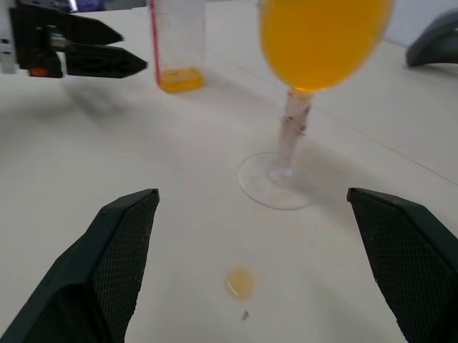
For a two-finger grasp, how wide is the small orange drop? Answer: roughly 1.7 cm
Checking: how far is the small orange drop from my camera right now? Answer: roughly 17.5 cm
